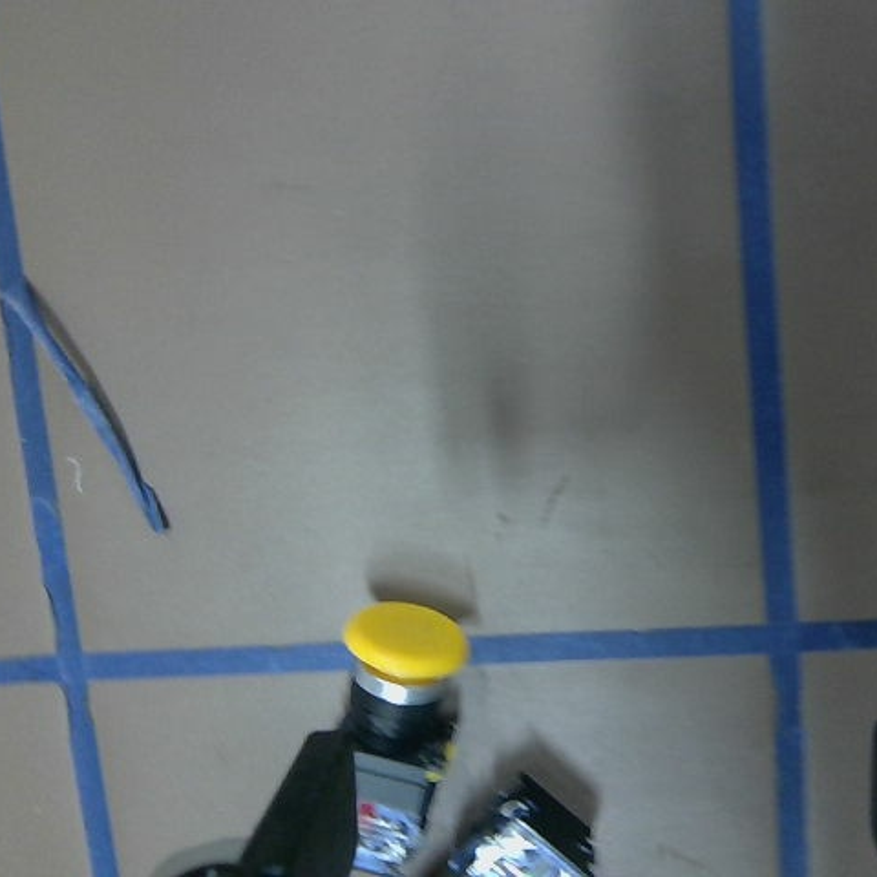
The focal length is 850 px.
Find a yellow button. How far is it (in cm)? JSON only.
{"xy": [412, 647], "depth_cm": 25.3}
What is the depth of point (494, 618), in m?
0.281
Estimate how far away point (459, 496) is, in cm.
27.5
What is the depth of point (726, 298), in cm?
26.1
